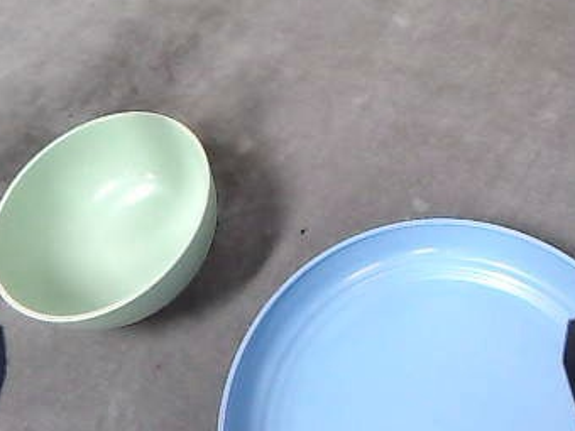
**Point to the plate, then give the depth in m. Not visible? Then just say can't see it.**
(440, 406), 0.37 m

